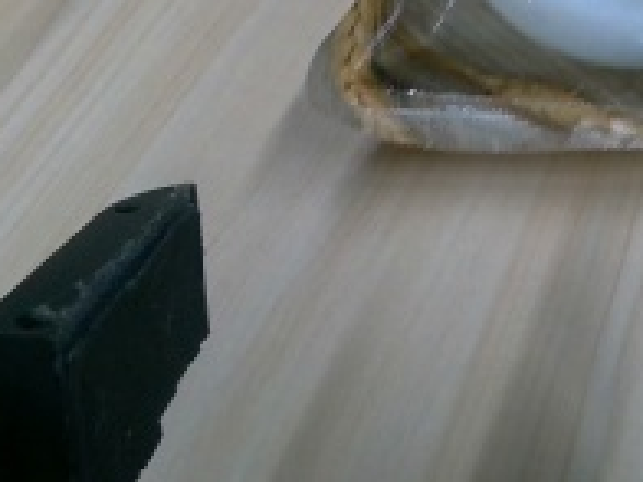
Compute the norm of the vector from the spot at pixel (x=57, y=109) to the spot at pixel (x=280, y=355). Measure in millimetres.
78 millimeters
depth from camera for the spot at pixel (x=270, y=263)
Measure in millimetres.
148 millimeters
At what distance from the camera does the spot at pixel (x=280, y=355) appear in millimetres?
140 millimeters
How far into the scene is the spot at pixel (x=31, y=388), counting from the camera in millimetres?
68 millimeters
